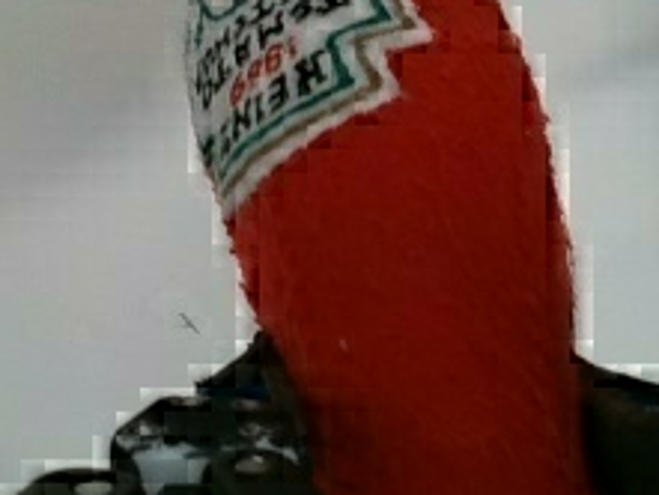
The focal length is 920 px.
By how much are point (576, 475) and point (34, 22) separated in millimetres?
260

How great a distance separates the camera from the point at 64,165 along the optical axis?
0.328m

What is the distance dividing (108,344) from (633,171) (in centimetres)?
19.6

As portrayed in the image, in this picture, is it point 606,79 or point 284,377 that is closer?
point 284,377

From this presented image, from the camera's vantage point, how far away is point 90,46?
327mm

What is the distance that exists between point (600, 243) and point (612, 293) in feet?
0.059

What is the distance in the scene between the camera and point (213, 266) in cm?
32.7

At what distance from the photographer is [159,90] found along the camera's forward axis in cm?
32.9

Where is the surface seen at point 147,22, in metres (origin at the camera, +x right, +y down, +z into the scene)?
(-0.066, -0.082, 0.328)

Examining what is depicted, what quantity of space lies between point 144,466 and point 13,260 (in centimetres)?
23.2

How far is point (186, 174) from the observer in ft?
1.082

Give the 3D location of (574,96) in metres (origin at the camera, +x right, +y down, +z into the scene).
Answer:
(0.087, -0.054, 0.339)

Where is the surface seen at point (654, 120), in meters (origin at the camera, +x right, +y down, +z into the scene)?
(0.115, -0.045, 0.340)

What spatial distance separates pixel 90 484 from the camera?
10.3cm

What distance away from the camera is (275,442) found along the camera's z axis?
4.71 inches

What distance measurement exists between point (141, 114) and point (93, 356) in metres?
0.089

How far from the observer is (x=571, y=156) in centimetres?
33.7

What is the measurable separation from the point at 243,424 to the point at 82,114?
23.1cm

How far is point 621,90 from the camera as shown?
34.0 centimetres
